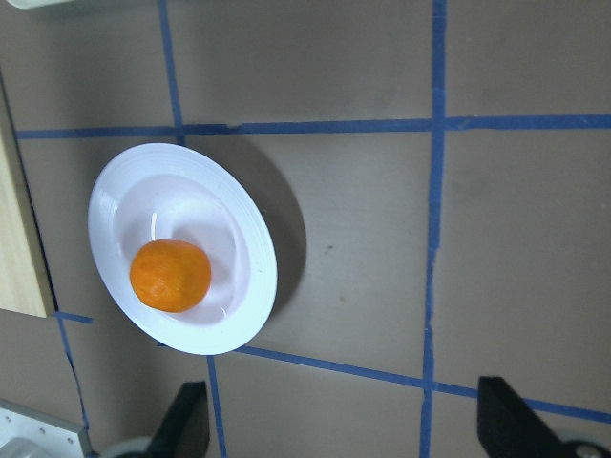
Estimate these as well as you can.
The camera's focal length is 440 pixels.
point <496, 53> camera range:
32 cm
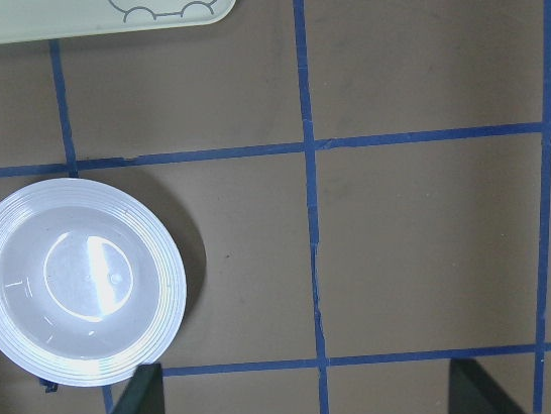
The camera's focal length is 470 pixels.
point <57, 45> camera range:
46 cm
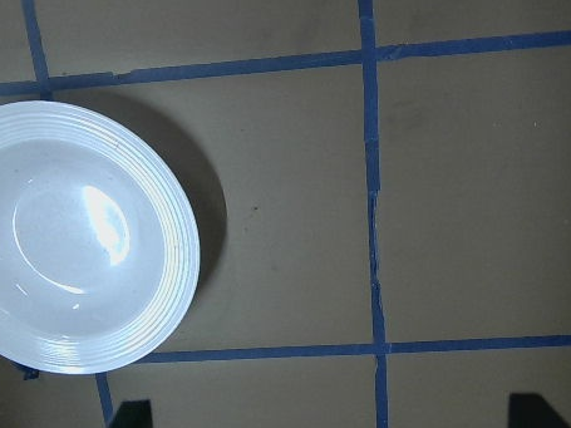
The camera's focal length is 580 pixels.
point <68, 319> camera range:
48 cm
